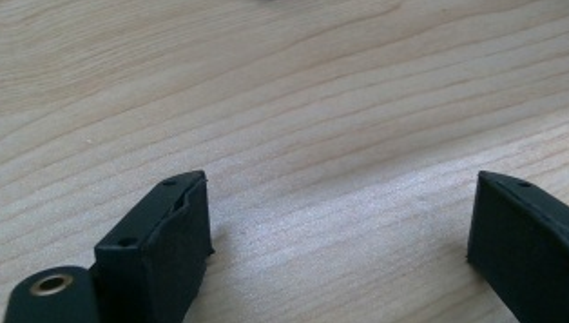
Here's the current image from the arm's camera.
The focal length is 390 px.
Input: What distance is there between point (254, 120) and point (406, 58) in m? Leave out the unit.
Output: 0.059
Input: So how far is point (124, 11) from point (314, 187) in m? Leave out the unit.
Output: 0.106
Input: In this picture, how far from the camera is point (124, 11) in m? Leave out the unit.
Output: 0.158
